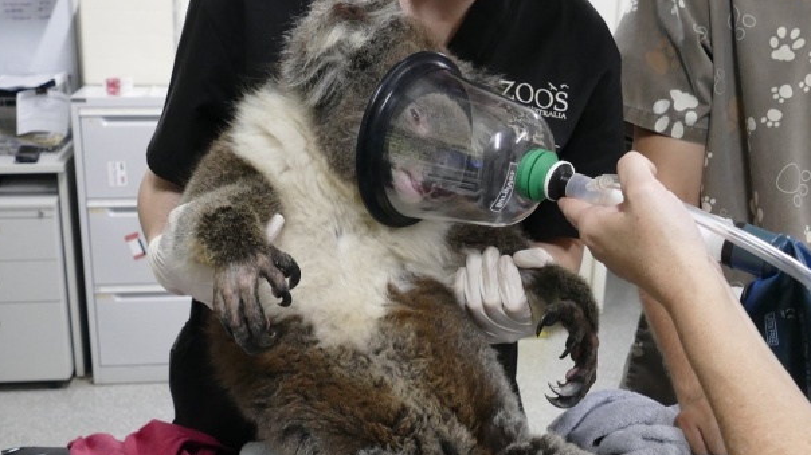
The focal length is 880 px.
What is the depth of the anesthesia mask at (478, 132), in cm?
121.4
